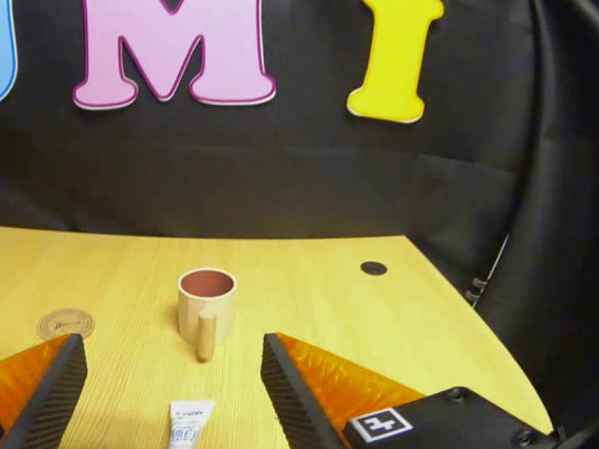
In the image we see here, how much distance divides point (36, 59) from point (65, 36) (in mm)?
75

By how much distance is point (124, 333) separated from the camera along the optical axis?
0.45 metres

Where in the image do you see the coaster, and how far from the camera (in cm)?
(65, 323), 43.6 cm

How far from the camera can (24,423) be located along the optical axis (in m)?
0.06

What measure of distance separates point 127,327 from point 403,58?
71.3cm

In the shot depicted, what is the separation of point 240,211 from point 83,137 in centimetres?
35.6

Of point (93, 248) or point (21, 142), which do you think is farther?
point (93, 248)

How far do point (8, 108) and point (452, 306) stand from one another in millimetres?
908

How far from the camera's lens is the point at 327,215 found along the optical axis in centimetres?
78.1

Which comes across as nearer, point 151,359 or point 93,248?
point 151,359

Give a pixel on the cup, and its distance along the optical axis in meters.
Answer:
[206,308], 0.404 meters

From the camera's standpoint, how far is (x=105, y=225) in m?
0.70

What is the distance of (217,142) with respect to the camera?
2.060ft

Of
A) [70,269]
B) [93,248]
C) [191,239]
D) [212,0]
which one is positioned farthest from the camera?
[191,239]

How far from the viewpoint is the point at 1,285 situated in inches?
18.54

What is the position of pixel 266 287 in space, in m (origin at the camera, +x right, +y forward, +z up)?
(-0.052, 0.610, -0.122)

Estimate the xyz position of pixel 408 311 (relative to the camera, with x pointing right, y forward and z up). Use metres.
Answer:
(0.191, 0.570, -0.162)

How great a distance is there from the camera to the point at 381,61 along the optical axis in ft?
2.00

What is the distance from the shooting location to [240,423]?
1.131 feet
